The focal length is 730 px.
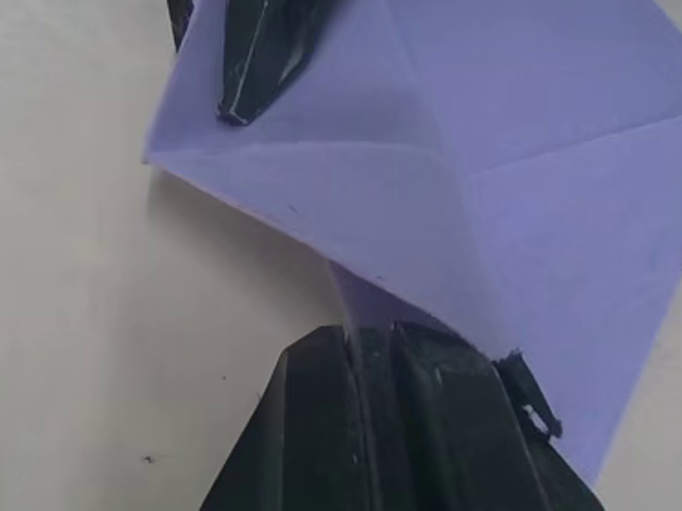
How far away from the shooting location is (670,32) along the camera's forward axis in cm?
13.6

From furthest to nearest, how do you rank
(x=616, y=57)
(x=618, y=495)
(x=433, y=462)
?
(x=616, y=57) > (x=618, y=495) > (x=433, y=462)

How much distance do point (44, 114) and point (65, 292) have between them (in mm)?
41

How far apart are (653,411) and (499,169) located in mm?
42

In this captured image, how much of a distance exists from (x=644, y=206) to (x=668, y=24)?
0.048 metres

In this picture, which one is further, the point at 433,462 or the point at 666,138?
the point at 666,138

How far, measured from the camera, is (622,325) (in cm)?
10.0

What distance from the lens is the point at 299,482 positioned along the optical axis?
0.197 ft

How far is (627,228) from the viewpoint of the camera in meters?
0.108

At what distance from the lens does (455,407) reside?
0.067 meters

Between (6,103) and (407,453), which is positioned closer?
(407,453)

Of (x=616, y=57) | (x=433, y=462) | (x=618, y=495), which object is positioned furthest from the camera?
(x=616, y=57)

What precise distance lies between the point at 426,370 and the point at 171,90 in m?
0.070

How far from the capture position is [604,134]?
0.383ft

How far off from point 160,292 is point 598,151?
7.2 cm

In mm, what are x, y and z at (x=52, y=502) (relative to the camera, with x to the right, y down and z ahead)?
(-40, 34, 96)

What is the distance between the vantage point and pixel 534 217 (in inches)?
4.27

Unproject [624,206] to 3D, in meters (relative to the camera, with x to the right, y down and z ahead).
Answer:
(0.043, -0.007, 0.110)

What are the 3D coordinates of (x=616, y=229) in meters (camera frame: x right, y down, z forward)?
(0.041, -0.004, 0.108)

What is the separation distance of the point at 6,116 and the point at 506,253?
97 mm

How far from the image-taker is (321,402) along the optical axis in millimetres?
70

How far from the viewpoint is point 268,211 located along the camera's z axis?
107mm
